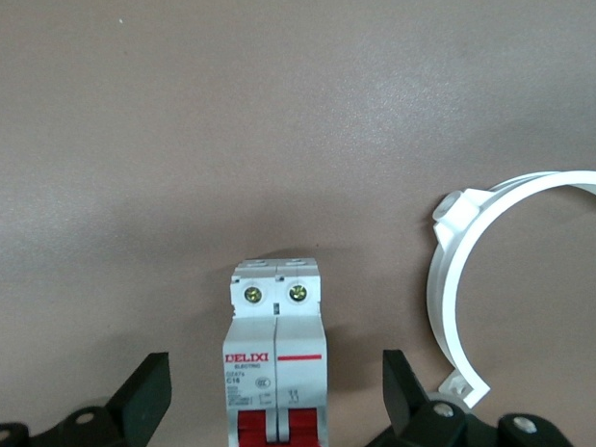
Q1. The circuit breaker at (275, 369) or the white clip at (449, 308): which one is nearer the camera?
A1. The circuit breaker sits closer.

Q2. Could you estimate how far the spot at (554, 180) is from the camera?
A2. Close to 0.169 meters.

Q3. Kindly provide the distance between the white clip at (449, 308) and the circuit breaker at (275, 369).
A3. Close to 0.090 meters.

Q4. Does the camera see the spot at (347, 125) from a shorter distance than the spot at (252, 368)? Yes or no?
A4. No

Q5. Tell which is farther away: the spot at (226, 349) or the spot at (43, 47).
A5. The spot at (43, 47) is the farther one.

